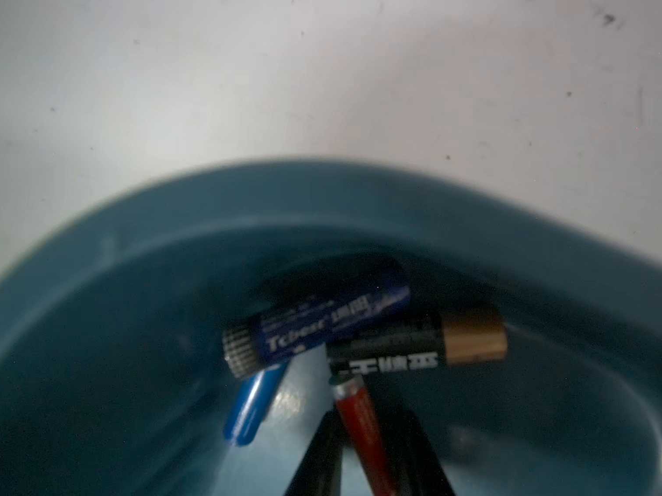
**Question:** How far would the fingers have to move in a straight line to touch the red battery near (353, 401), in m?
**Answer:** 0.020 m.

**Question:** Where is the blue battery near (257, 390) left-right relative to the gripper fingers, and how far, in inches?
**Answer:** Left by 1.2 in.

